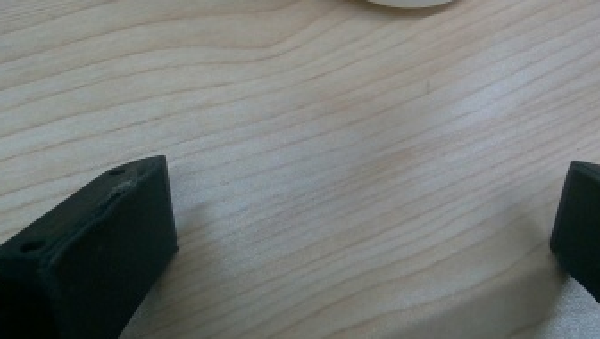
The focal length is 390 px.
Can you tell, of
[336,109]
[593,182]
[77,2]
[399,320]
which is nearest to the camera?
[593,182]

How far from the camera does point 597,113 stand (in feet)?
0.35

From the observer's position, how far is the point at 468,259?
9.6cm

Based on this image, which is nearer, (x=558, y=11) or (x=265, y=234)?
(x=265, y=234)

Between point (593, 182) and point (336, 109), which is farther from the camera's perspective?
point (336, 109)

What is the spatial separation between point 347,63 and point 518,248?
2.80 inches

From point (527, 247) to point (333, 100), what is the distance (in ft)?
0.22

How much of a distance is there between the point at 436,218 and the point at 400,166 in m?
0.02

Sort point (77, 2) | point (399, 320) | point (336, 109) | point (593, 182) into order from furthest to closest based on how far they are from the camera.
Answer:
point (77, 2), point (336, 109), point (399, 320), point (593, 182)

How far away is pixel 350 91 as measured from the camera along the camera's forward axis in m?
0.11

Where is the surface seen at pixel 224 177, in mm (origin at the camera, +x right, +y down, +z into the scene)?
(-20, 2, 107)

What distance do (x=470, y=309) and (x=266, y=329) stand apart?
0.162 ft

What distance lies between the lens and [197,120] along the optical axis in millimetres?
113

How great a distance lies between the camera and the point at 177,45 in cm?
12.5

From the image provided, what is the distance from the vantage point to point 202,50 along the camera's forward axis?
0.404 ft

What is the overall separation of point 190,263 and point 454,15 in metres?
0.11

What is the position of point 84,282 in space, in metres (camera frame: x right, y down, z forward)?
(-0.034, 0.018, 0.063)

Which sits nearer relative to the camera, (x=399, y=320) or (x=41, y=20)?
(x=399, y=320)

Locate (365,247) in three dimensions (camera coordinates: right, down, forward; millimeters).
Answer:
(17, 20, 98)

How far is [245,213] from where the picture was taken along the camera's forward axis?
0.337ft

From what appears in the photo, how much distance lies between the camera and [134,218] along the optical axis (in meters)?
0.07

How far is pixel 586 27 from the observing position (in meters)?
0.12

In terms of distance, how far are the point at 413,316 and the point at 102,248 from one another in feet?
0.23
